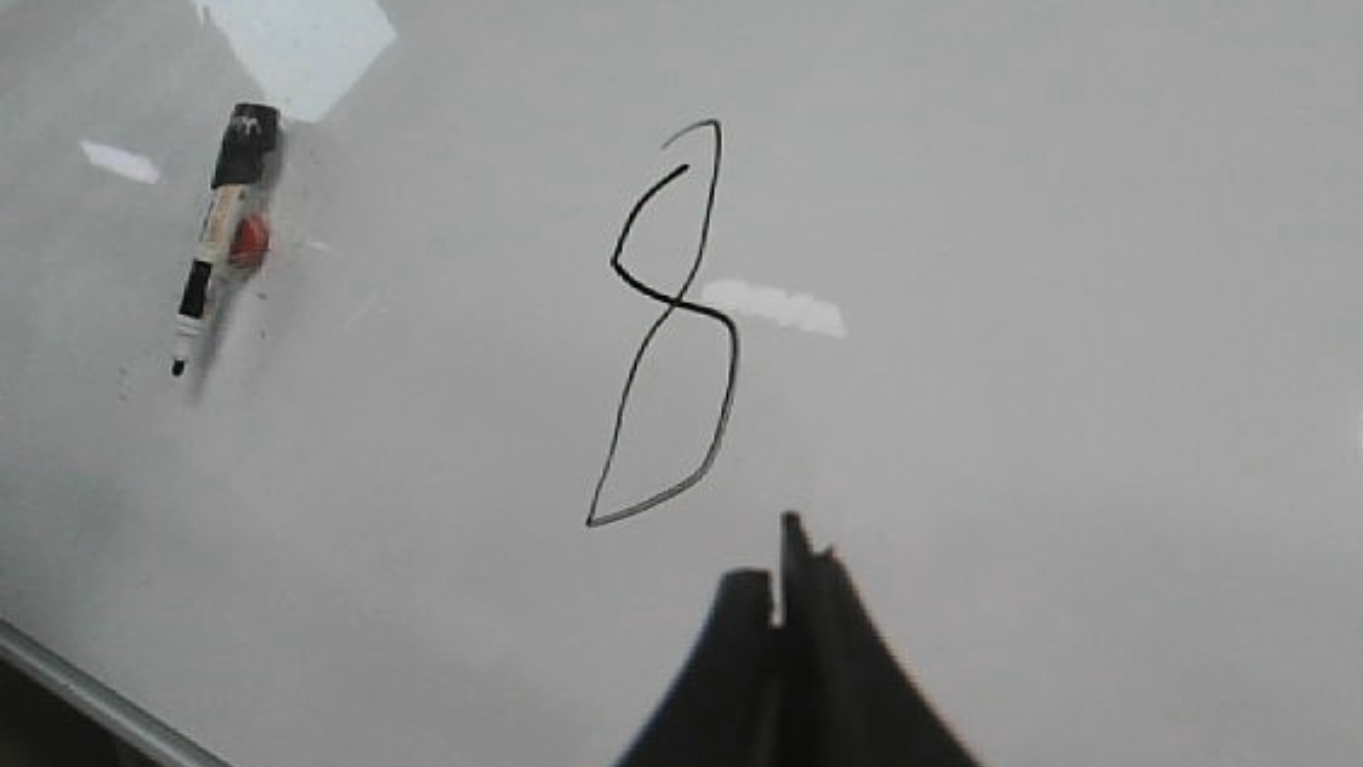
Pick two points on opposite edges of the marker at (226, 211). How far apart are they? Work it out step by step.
True size ≈ 14.0 cm
Edges: (173, 372), (261, 106)
Apparent size = √((261 - 173)² + (372 - 106)²) = 280 px
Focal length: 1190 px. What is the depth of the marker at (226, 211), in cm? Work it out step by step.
Distance from the camera = focal length · true size / apparent size = 1190 · 14.0 / 280 = 59.5 cm
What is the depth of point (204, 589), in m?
0.585
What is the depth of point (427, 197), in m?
0.546
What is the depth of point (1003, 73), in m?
0.428
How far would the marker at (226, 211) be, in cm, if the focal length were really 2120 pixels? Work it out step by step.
Distance from the camera = focal length · true size / apparent size = 2120 · 14.0 / 280 = 106.0 cm
